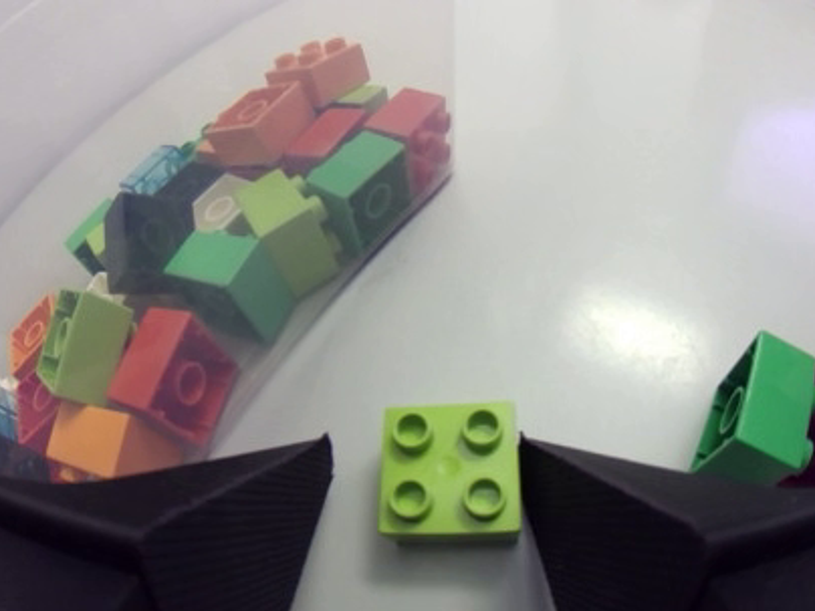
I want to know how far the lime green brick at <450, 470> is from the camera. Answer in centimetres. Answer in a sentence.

Measured from the camera, the lime green brick at <450, 470> is 9.9 cm away.

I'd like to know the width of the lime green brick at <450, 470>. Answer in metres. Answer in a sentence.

The true width of the lime green brick at <450, 470> is 0.031 m.

